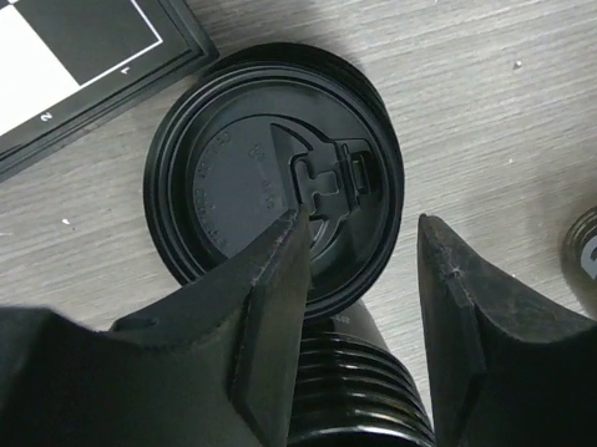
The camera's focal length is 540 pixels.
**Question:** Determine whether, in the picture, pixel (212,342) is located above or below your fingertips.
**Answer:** below

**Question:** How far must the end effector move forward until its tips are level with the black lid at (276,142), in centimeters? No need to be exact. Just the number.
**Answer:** 5

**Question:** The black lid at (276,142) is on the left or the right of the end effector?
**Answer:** left

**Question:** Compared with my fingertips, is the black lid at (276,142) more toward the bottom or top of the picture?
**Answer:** top

